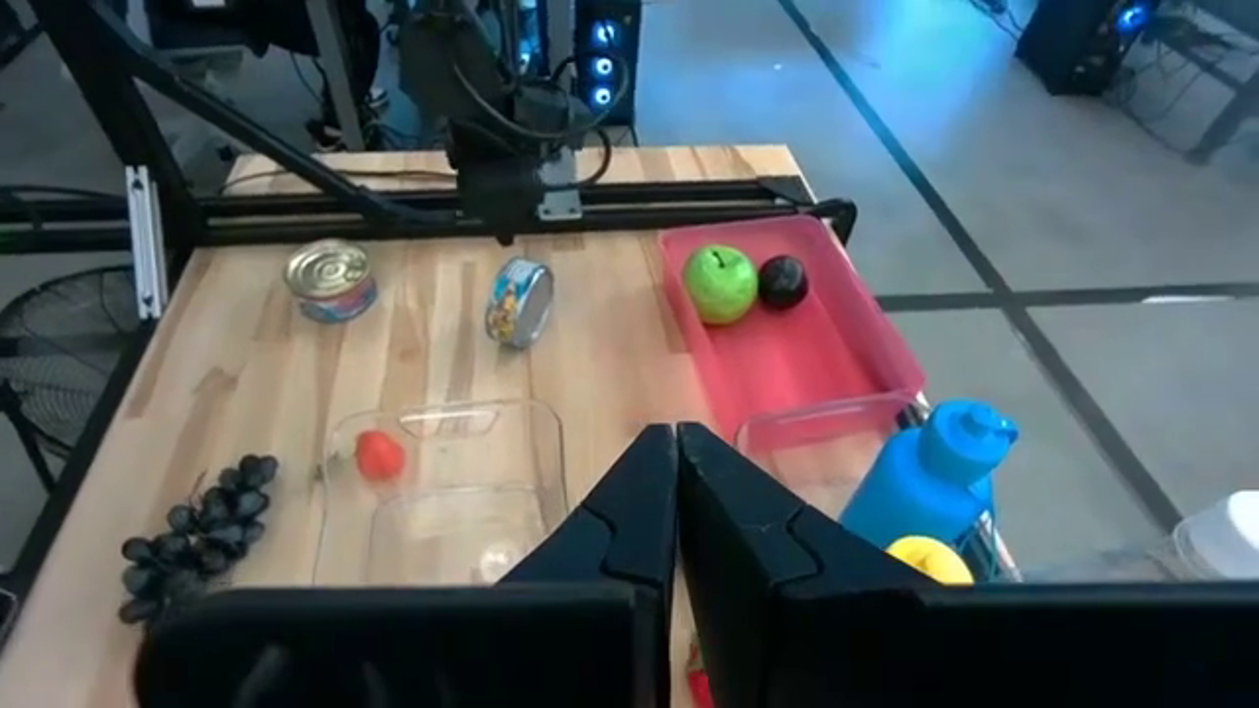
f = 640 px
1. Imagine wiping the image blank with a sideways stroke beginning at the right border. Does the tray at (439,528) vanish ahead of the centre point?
no
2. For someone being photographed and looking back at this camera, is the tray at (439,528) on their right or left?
right
